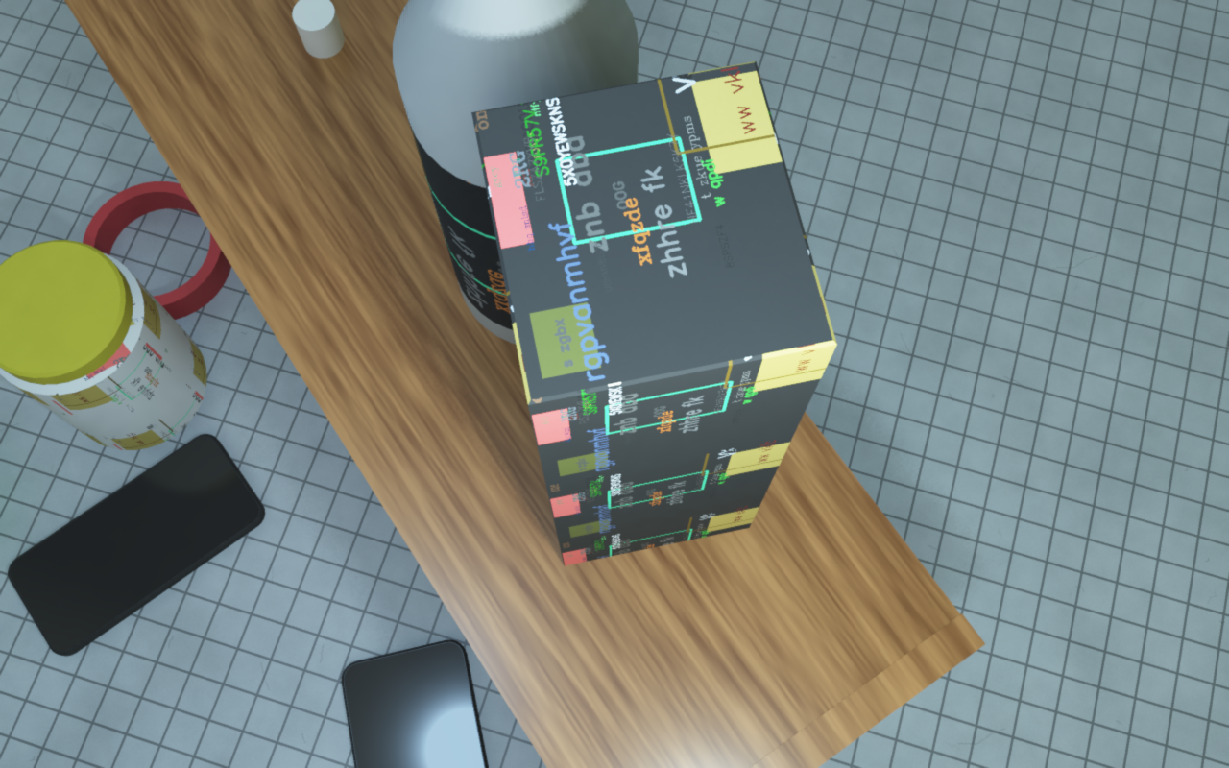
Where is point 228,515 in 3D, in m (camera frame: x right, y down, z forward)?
(-0.240, 0.081, 0.753)

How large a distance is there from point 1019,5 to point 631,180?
2.328 feet

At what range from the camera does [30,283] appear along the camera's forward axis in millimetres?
665

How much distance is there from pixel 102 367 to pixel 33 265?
69 millimetres

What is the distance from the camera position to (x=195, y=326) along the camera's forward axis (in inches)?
31.61

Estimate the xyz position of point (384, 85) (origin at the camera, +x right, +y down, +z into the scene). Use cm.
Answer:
(-9.6, -12.4, 50.5)

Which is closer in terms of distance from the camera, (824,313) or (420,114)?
(824,313)

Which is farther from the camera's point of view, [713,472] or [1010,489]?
[1010,489]

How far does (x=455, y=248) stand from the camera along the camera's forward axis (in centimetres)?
41.1

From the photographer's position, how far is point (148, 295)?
702 millimetres

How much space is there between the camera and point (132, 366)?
0.681 metres

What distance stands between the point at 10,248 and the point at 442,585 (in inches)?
21.41

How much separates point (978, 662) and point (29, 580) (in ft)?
1.897

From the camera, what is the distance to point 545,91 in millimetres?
316

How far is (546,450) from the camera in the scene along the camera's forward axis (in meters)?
0.297

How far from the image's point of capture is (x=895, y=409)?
30.83 inches

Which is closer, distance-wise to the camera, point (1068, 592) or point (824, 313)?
point (824, 313)
